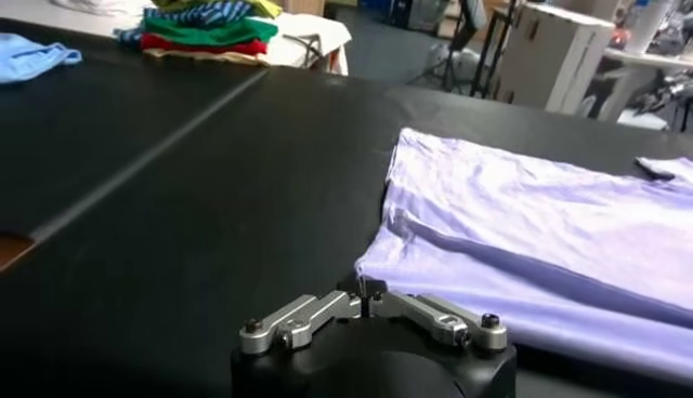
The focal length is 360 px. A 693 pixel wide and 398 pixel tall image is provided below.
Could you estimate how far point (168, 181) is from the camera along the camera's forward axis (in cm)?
32.9

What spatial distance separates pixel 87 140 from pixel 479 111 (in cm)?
53.5

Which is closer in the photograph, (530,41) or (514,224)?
(514,224)

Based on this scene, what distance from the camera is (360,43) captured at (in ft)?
14.797

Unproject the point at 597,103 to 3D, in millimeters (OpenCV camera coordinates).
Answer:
(1514, -584, 2130)

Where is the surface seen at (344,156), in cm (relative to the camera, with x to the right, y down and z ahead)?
(-0.3, -5.0, 40.7)

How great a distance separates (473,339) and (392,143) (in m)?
0.324

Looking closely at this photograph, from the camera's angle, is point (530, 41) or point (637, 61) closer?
point (637, 61)

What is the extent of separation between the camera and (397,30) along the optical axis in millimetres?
5445

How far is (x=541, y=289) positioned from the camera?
0.261 m

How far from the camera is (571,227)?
33.4 cm

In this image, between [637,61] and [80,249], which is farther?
[637,61]

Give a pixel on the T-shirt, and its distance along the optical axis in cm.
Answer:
(540, 228), 32.6 cm

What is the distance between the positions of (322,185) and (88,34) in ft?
2.200

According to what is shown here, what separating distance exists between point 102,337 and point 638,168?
0.609 meters

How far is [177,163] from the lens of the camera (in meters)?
0.354

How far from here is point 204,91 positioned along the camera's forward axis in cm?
52.5

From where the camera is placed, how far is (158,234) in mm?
269
